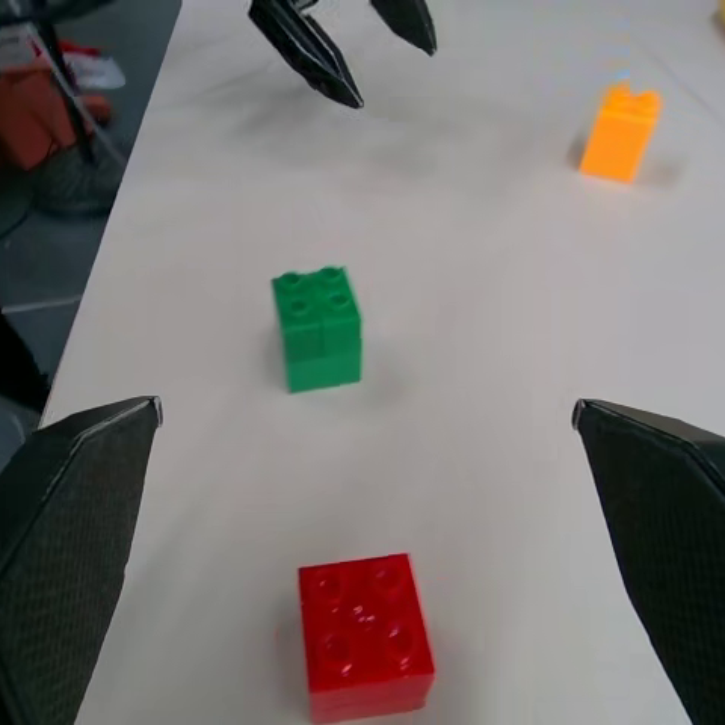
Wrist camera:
I'm trying to tell which is farther from the camera, the green cube at column 319, row 328 or the red cube at column 366, row 635.
=> The green cube.
Looking at the picture, what's the actual width of the green cube at column 319, row 328 (centimeters)?
=> About 3.0 cm.
how long is the thing, the green cube at column 319, row 328
Give it in centimeters.
=> About 4.7 cm.
